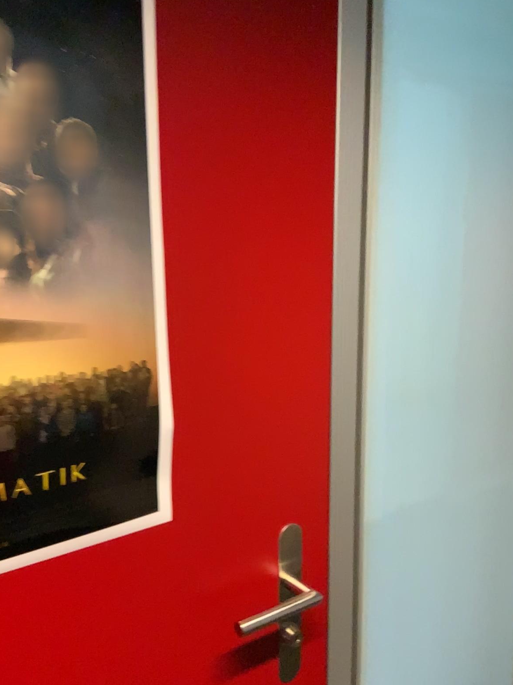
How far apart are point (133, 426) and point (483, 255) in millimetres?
672

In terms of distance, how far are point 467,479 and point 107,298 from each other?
76 cm

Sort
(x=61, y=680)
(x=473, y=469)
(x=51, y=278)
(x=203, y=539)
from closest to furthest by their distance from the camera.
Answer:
1. (x=51, y=278)
2. (x=61, y=680)
3. (x=203, y=539)
4. (x=473, y=469)

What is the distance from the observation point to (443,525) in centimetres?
119

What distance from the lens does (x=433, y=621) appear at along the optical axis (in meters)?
1.21

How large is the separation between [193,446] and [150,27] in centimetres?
46

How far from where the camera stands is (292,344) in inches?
35.8

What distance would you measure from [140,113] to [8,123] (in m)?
0.14

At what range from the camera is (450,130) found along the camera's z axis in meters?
1.05

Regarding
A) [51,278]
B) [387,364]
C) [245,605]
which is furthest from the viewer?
[387,364]

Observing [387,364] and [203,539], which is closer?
[203,539]

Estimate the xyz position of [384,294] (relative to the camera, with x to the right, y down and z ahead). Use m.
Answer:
(0.18, -0.07, 1.01)

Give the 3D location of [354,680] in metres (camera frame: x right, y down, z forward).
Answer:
(0.15, 0.53, 1.10)

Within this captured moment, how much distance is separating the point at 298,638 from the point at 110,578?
0.34 metres

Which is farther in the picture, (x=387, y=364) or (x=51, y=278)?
(x=387, y=364)

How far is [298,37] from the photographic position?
84 centimetres

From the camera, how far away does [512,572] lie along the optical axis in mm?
1349

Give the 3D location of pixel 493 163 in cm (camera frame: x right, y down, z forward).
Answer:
(38, -29, 113)

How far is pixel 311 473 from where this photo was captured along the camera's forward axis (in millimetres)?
966

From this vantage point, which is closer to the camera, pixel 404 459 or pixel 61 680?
pixel 61 680

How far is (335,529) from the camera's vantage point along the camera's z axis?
3.30 feet

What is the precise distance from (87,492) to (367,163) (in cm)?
55

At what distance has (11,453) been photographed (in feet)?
2.26
